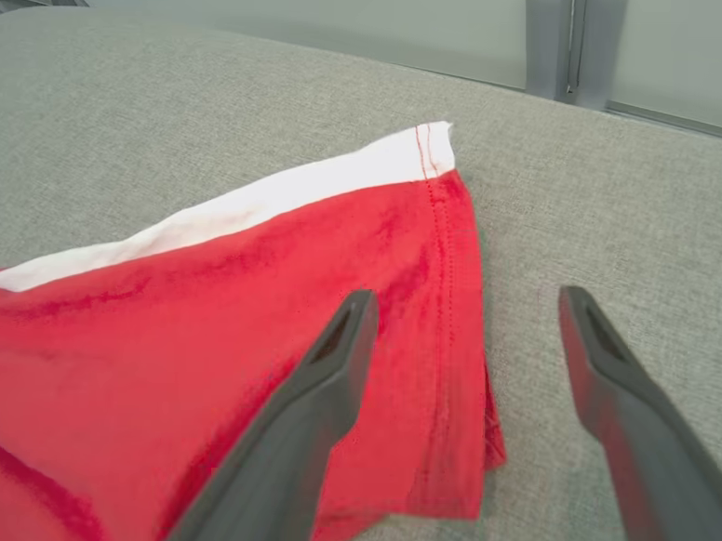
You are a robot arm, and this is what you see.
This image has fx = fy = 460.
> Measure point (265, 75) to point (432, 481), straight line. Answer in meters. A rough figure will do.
0.27
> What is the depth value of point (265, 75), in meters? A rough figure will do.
0.31
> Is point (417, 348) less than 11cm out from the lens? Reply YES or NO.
NO
